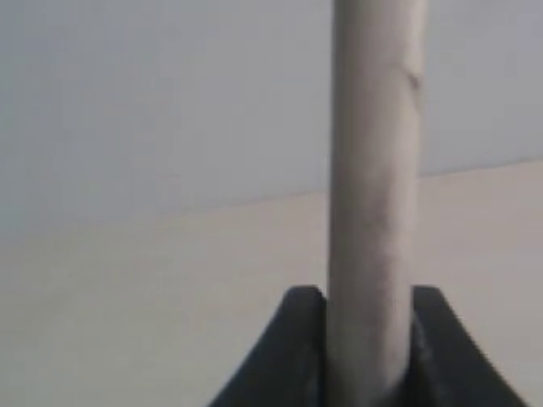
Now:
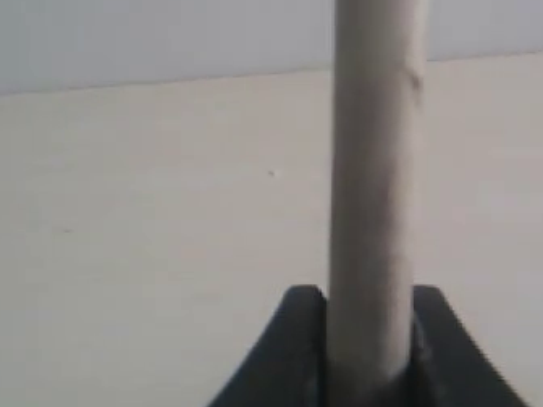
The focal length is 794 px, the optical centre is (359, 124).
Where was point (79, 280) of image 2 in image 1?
hidden
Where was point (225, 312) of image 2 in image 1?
out of view
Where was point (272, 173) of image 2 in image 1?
out of view
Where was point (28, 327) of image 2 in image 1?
hidden
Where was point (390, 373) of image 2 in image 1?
moved
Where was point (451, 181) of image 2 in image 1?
out of view
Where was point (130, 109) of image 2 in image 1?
[459, 190]
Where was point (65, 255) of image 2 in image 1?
hidden
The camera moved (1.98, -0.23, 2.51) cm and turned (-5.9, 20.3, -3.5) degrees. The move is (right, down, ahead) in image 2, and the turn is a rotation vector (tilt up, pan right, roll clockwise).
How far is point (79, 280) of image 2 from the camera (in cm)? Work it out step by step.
Same point in image 1: hidden, so can't triangulate
Depth by eye: about 34.8 cm
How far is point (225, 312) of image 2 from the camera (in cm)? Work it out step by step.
Same point in image 1: out of view, so can't triangulate
Depth by eye: about 32.2 cm
